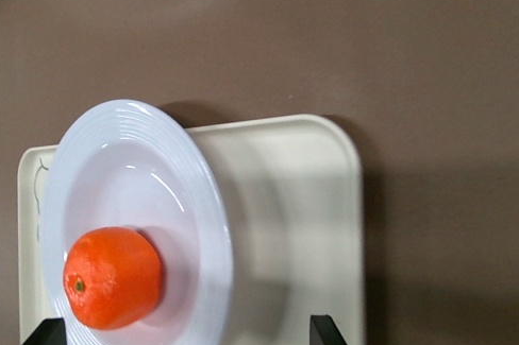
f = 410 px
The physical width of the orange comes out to 69 mm.
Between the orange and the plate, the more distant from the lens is the plate.
